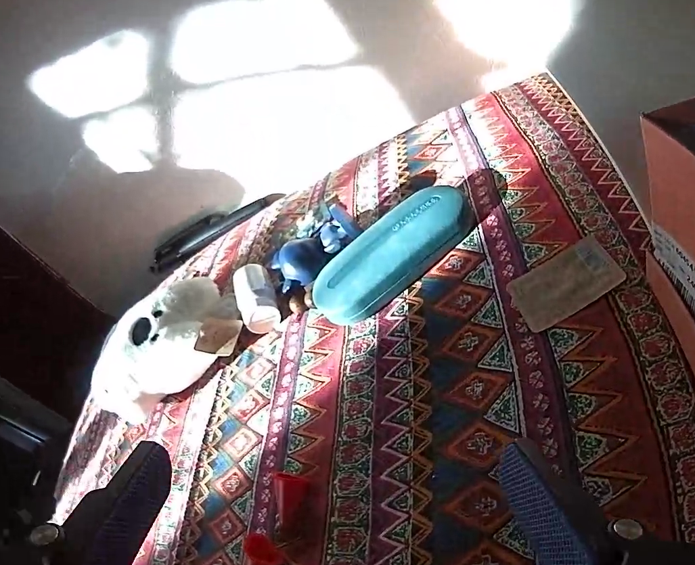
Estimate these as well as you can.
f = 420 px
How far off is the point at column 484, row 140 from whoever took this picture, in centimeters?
44.3 centimeters.

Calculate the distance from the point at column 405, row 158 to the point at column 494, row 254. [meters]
0.232 meters.

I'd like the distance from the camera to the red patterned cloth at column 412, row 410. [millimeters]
278 millimeters.

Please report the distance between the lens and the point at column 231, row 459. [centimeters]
34.5 centimeters.

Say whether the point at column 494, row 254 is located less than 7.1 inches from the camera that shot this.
No.

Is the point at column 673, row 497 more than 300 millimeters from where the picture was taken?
No.

